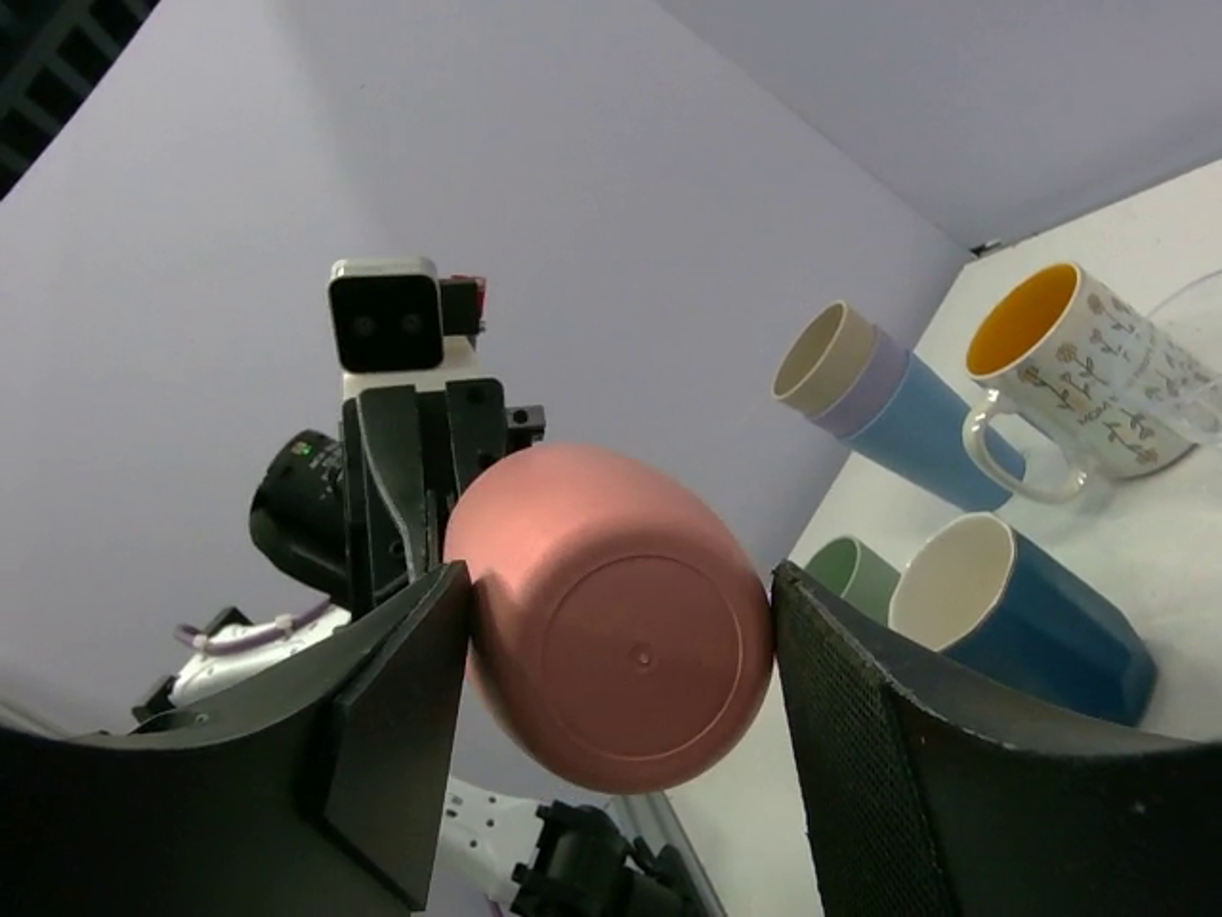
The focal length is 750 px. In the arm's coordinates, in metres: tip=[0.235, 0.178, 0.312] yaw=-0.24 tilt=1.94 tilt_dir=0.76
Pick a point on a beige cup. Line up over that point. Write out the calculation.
Beige cup: at (825, 362)
Going straight down, the gripper lands at: (619, 560)
Error right in the image ≈ 0.092 m
Error up in the image ≈ 0.388 m
Image right, in the arm's axes = (cos(yaw), sin(yaw)) = (cos(-0.24), sin(-0.24)) = (0.971, -0.238)
Image up, in the arm's axes = (-sin(yaw), cos(yaw)) = (0.238, 0.971)
Move = error right * image right + error up * image up = 0.092 * (0.971, -0.238) + 0.388 * (0.238, 0.971) = (0.182, 0.355) m
New position = tip + move = (0.235, 0.178) + (0.182, 0.355) = (0.417, 0.533) m
Length of the move = sqrt(0.182^2 + 0.355^2) = 0.399 m
Lined up to begin with (within 0.02 m)? 0.399 >= 0.02, so no
